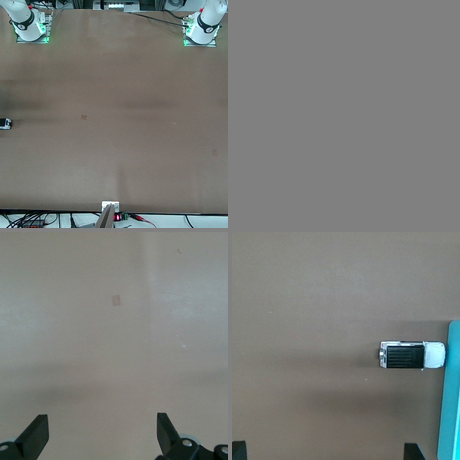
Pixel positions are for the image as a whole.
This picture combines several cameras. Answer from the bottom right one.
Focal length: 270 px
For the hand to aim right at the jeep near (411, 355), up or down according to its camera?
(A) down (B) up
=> B
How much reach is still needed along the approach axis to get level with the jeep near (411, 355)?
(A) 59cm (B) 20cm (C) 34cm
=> C
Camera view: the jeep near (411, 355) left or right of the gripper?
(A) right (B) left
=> A
